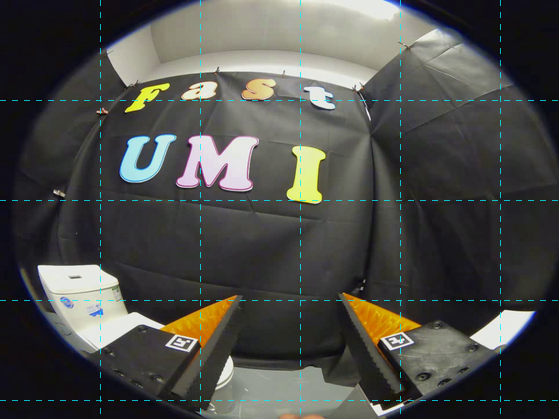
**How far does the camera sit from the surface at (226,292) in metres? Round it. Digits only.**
0.72

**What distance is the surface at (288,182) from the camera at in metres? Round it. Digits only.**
0.84

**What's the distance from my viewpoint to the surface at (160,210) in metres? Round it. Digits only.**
0.75

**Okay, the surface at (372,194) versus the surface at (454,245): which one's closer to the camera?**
surface at (454,245)

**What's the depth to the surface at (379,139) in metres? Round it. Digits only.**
0.88

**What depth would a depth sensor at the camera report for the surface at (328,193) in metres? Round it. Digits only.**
0.85

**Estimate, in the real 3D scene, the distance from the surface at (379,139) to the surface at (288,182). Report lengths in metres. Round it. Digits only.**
0.60

